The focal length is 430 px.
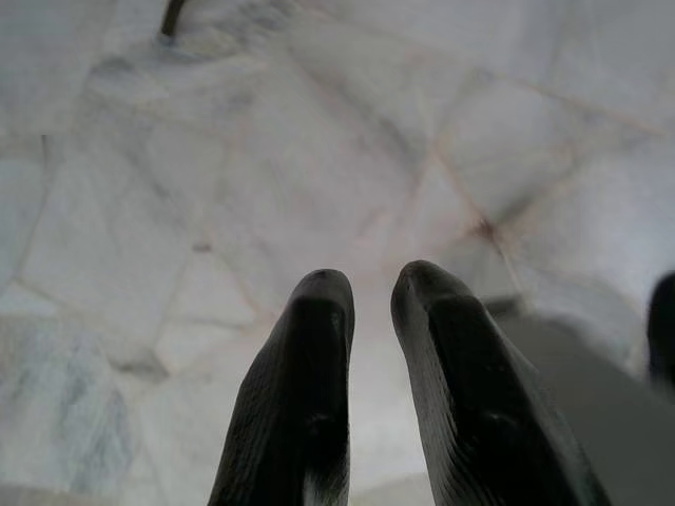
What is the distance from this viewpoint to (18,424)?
810mm

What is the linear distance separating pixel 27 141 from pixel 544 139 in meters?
0.947

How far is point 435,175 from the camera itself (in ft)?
2.105

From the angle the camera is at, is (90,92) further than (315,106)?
Yes

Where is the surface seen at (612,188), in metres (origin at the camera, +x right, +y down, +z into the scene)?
(0.383, -0.093, 0.596)

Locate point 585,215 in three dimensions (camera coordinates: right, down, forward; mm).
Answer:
(349, -55, 602)

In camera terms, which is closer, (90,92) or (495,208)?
(495,208)

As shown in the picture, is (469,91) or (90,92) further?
(90,92)

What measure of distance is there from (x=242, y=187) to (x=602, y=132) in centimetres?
55.1

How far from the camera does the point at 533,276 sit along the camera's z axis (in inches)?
24.20

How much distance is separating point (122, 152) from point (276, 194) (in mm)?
337

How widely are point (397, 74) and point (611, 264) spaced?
1.375 ft

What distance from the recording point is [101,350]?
2.530 ft

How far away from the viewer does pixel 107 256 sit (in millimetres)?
782

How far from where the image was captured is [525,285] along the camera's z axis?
24.27 inches

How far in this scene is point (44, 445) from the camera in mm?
796

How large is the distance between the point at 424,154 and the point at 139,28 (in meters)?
0.606

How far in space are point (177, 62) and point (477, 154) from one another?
569 millimetres

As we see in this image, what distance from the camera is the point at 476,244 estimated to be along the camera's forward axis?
0.630 metres

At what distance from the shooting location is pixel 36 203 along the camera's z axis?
2.724ft

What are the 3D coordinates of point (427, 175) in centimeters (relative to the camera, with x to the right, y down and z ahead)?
(13.1, -11.9, 64.4)
